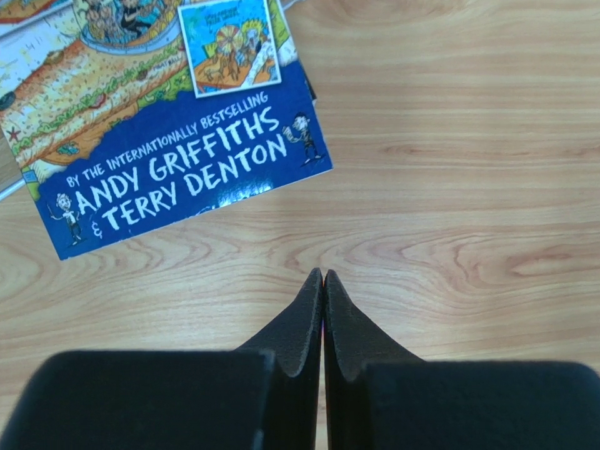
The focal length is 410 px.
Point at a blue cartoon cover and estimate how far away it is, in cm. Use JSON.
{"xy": [155, 122], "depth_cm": 17.6}
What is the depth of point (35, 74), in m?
0.17
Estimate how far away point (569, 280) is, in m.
0.30
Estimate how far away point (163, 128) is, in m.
0.18
